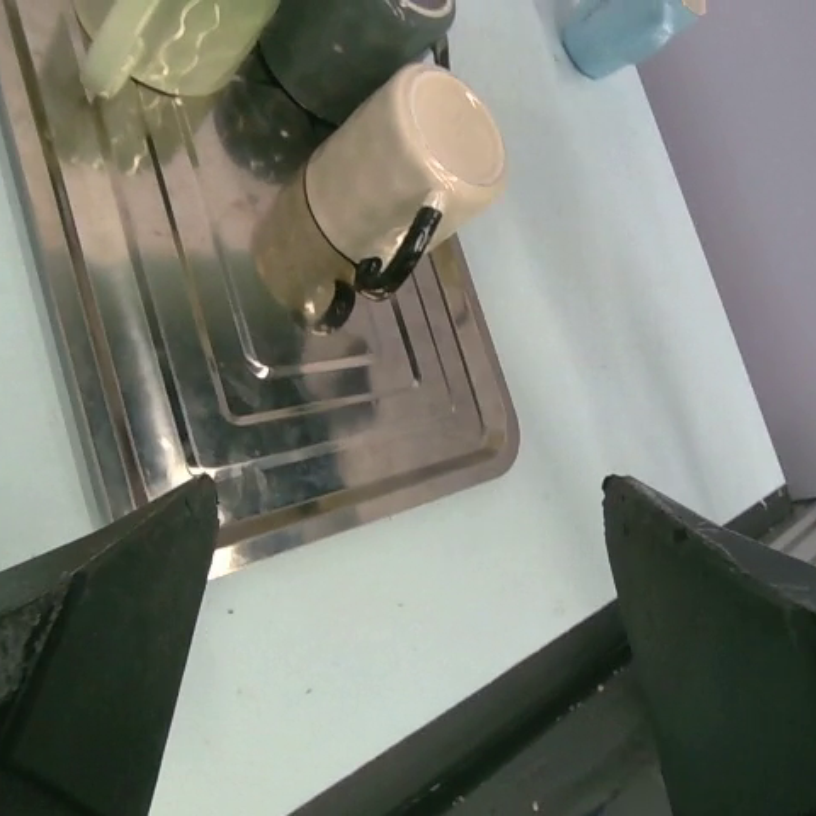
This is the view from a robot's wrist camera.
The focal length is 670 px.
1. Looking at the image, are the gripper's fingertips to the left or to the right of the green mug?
right
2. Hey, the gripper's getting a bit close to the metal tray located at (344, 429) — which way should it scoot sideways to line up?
left
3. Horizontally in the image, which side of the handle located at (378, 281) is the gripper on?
right
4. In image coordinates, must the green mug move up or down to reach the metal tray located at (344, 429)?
down
